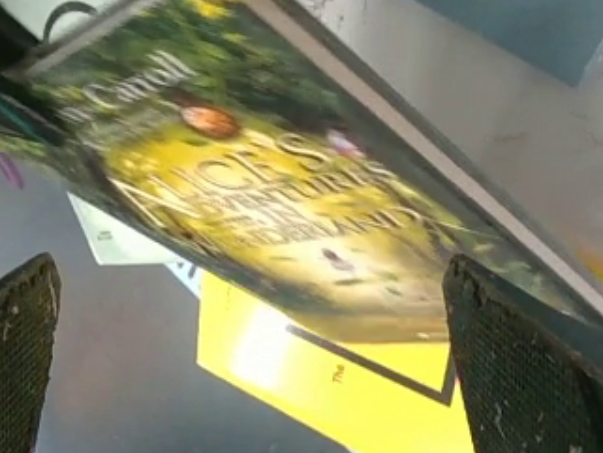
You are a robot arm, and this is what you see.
Give me the range from the camera to pixel (596, 438).
Options: 326 mm | 85 mm | 167 mm | 44 mm
Answer:
85 mm
Depth-wise, pixel (235, 442) or pixel (493, 382): which comes first?
Options: pixel (493, 382) | pixel (235, 442)
Answer:
pixel (493, 382)
What is the distance between the camera and pixel (474, 348)?
Options: 70 mm | 20 mm | 131 mm | 37 mm
Answer:
131 mm
Of pixel (265, 369) and pixel (156, 106), which sits deeper in the scene?
Options: pixel (265, 369) | pixel (156, 106)
Answer:
pixel (265, 369)
Camera-to-pixel (575, 235) range?
Options: 158 mm | 321 mm
Answer:
321 mm
